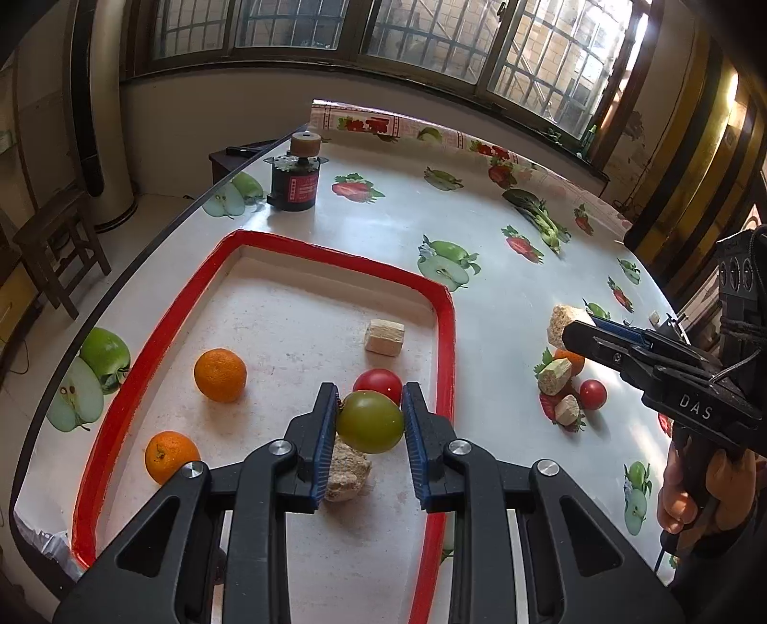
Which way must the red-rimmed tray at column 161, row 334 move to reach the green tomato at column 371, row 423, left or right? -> Right
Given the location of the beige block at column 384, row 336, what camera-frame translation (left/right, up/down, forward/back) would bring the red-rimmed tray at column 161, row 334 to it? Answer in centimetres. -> Right by 15.7 centimeters, down by 0.2 centimeters and forward by 4.4 centimeters
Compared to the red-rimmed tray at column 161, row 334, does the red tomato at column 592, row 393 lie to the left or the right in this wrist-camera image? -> Right
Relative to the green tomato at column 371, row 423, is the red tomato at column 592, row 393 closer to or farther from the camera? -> Farther
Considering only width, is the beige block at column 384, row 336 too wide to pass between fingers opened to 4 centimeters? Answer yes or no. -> No
